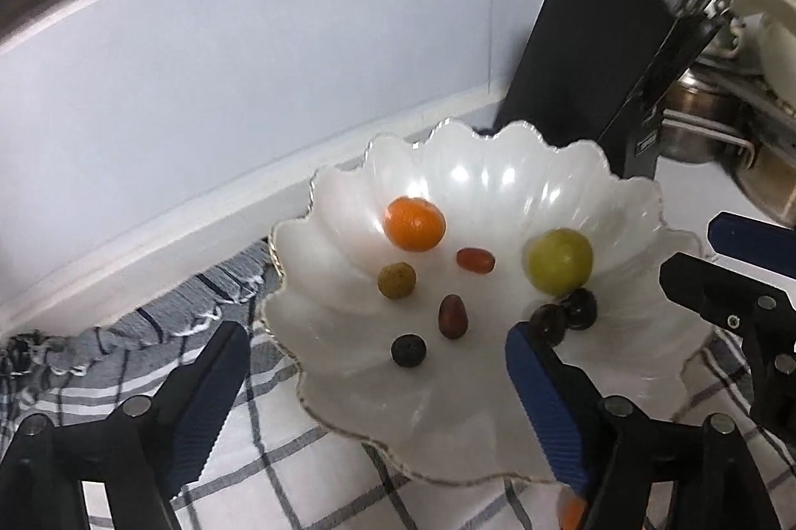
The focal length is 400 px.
Input: To sit in the horizontal centre of the image, should the green fruit at (560, 258) move right or left?
Output: left
Input: where is the white scalloped bowl at (448, 419) relative to the blueberry at (581, 308) in camera left/right, up/down, forward/back terms? In cm, please.
Output: 9.3 cm left, 5.9 cm down, 2.4 cm back
Input: In the image, does the blueberry appear up or down from the small orange fruit at (415, 226)?
Output: down
Input: The small orange fruit at (415, 226) is the destination. Which way should the green fruit at (560, 258) be pushed: left or right?
Output: left
